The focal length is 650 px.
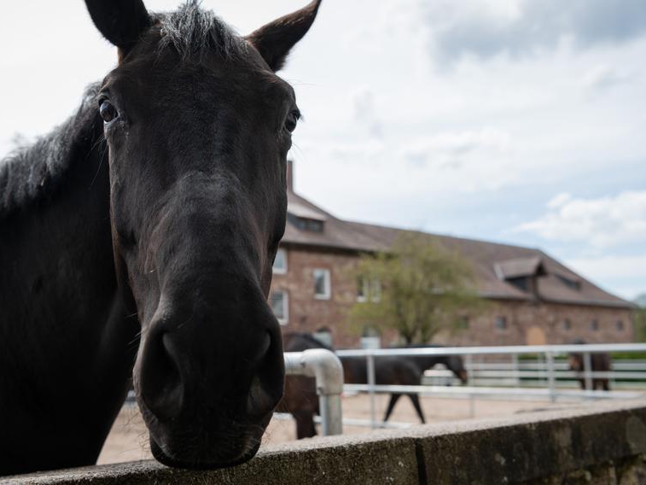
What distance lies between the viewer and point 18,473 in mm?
2134

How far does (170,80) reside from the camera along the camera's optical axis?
69.7 inches

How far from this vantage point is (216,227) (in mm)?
1424

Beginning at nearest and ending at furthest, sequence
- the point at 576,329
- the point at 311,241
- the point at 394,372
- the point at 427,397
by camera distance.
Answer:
the point at 394,372 → the point at 427,397 → the point at 311,241 → the point at 576,329

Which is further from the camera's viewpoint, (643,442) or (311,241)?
(311,241)

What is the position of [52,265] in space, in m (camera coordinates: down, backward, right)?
(0.08, -2.23, -0.93)

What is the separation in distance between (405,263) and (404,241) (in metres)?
1.14

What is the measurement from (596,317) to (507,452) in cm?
4752

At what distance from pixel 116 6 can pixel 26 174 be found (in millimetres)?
759

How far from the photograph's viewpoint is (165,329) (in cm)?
125

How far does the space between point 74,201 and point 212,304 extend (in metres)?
1.22

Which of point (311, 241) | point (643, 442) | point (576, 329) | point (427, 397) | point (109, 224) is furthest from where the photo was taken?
point (576, 329)

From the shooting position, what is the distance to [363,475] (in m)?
1.95

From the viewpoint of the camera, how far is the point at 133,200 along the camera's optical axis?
5.63 feet

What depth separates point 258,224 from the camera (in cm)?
166

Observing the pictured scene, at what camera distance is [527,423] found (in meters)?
2.45

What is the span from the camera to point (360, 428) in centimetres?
1268

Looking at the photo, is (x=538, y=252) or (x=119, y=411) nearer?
(x=119, y=411)

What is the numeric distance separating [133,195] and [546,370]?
72.4 feet

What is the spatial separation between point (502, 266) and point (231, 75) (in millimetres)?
44149

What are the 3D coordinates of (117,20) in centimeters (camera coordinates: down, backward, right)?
(-69, -201, -64)

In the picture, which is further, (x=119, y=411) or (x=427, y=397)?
(x=427, y=397)

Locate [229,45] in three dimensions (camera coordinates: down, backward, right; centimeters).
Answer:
(-57, -189, -27)
